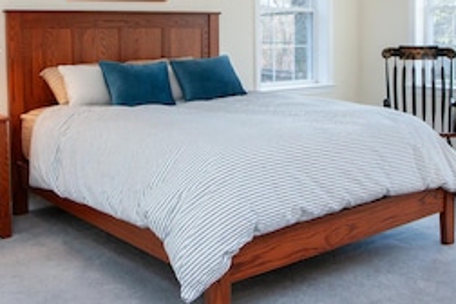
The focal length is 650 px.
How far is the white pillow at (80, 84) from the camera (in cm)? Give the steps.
Edges: (58, 66), (109, 104)
Actual size ≈ 40.8 cm
Size in pixels = sqrt((109 - 58)^2 + (104 - 66)^2) = 64 px
Depth = focal length * actual size / size in pixels = 650 * 40.8 / 64 = 414.4 cm
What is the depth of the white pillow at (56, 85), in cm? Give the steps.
Edges: (47, 67), (65, 104)
Actual size ≈ 27.4 cm
Size in pixels = sqrt((65 - 47)^2 + (104 - 67)^2) = 41 px
Depth = focal length * actual size / size in pixels = 650 * 27.4 / 41 = 434.4 cm
